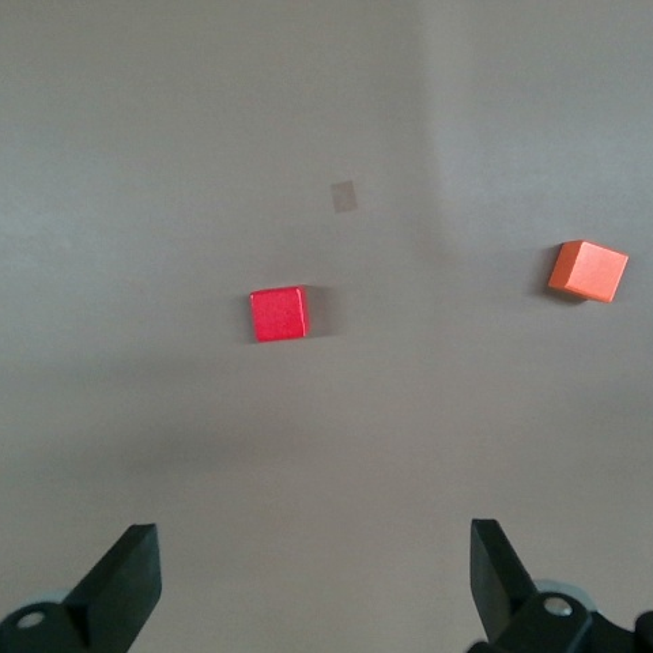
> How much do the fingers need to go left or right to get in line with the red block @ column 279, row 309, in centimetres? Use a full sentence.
Seen from the wrist camera, the red block @ column 279, row 309 is offset from the fingertips by 6.1 cm to the left.
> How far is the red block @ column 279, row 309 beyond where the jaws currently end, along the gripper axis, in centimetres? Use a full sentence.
Looking down the gripper's axis, the fingertips are behind the red block @ column 279, row 309 by 36.1 cm.
